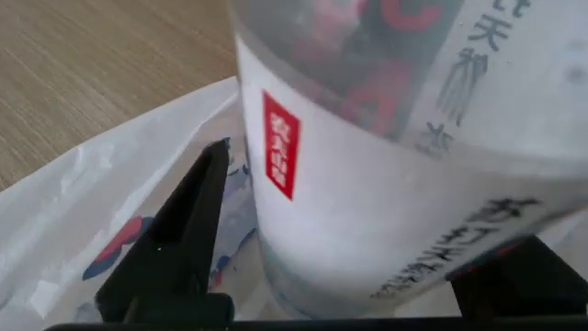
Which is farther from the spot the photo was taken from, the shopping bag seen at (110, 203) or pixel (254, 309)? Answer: pixel (254, 309)
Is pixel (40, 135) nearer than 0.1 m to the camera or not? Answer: no
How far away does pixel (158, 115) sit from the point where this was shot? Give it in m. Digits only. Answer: 0.126
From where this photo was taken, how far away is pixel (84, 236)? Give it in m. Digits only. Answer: 0.097
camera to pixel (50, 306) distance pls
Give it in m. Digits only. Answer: 0.096
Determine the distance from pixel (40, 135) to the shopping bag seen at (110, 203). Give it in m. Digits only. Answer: 0.130
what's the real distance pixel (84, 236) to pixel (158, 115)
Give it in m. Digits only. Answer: 0.054
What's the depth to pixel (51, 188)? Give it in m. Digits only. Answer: 0.104
